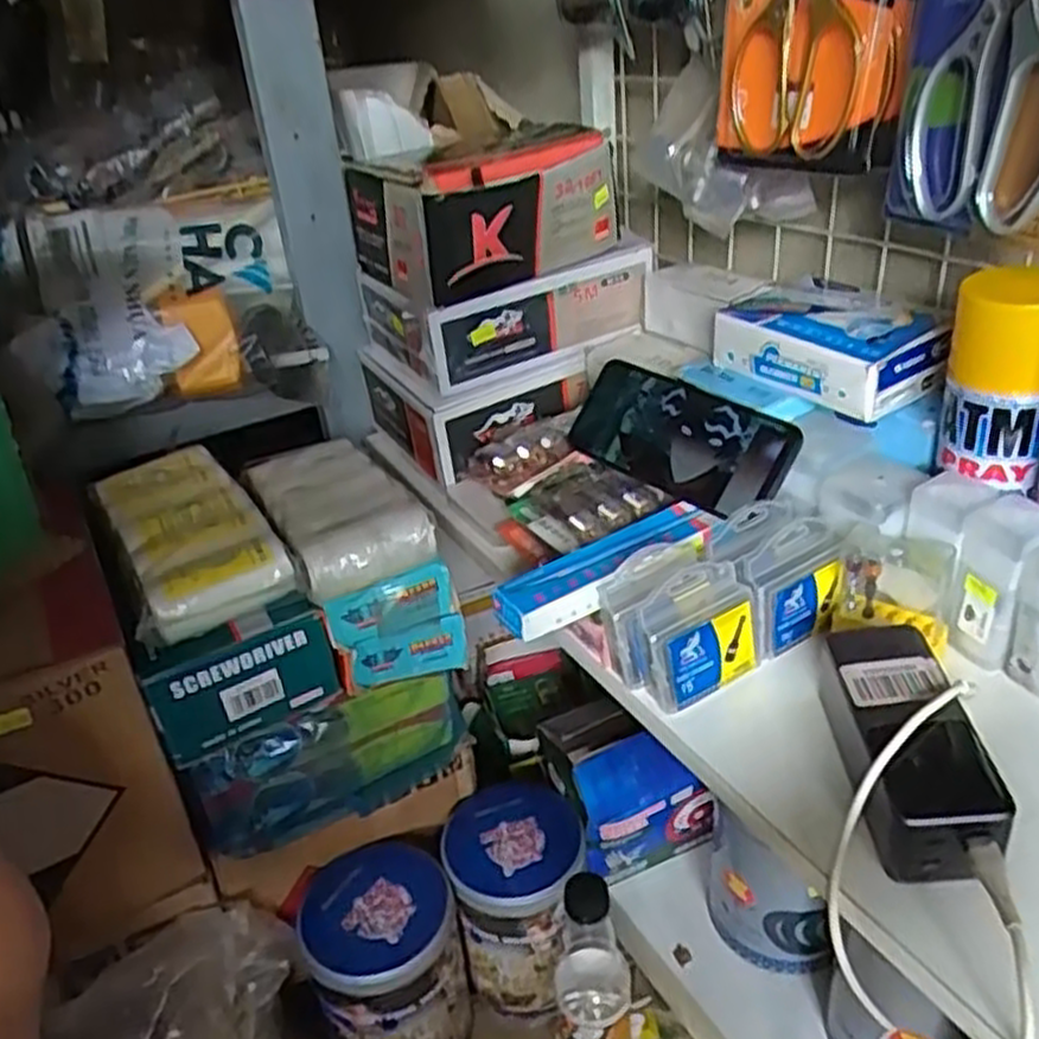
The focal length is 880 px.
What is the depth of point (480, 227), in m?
0.68
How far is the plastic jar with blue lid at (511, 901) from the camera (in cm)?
73.2
